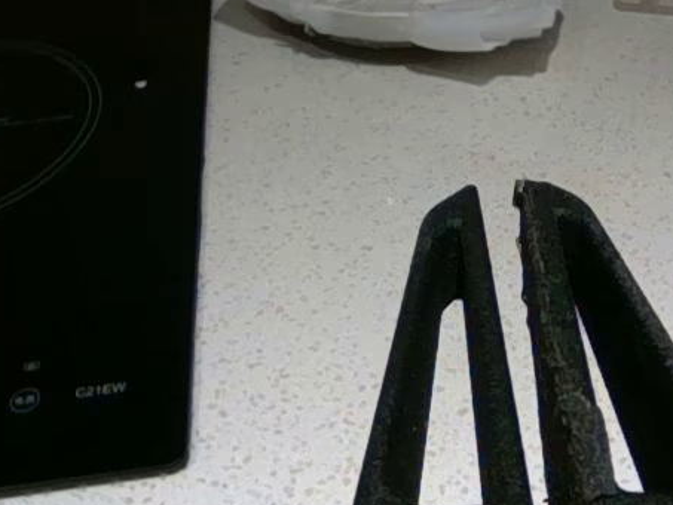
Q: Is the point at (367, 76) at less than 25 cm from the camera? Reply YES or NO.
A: NO.
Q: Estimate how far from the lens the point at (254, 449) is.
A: Approx. 39 cm.
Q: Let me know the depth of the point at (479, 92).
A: Approx. 55 cm.
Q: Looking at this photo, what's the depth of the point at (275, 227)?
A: Approx. 48 cm.
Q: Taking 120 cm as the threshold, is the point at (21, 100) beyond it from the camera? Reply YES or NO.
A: NO.
